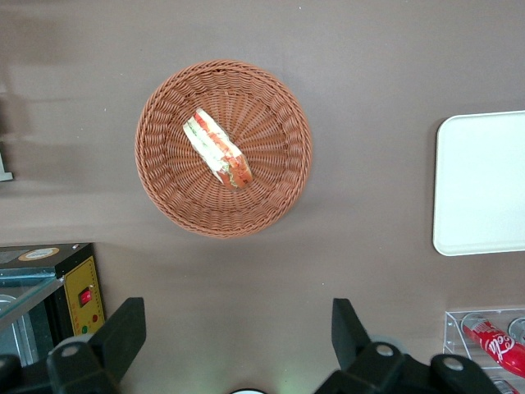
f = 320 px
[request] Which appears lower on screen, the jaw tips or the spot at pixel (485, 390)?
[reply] the spot at pixel (485, 390)
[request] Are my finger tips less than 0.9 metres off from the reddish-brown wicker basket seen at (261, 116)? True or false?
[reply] true
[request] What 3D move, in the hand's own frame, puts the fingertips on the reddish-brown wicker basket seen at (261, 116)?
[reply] right 0.008 metres, up 0.132 metres, forward 0.423 metres
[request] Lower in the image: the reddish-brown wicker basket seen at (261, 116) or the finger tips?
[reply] the finger tips
